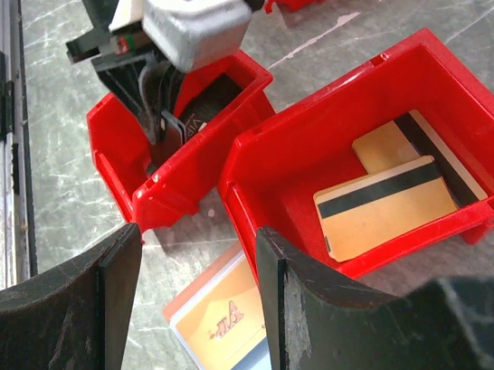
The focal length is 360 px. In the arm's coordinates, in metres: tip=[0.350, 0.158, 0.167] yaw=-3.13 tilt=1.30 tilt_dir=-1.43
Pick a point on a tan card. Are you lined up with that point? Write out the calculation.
Tan card: pixel (378, 208)
Going straight down, the gripper lands at: (293, 279)
Gap right in the image ≈ 0.071 m
Gap up in the image ≈ 0.043 m
Image right, in the arm's axes = (cos(yaw), sin(yaw)) = (cos(-3.13), sin(-3.13)) = (-1.000, -0.012)
Image up, in the arm's axes = (-sin(yaw), cos(yaw)) = (0.012, -1.000)
Move = gap right × image right + gap up × image up = 0.071 × (-1.000, -0.012) + 0.043 × (0.012, -1.000) = (-0.070, -0.044) m
Goal = tip + move = (0.350, 0.158) + (-0.070, -0.044) = (0.280, 0.114) m
Length of the move = √((-0.070)² + (-0.044)²) = 0.083 m
Lined up (within 0.02 m)? 0.083 ≥ 0.02, so no
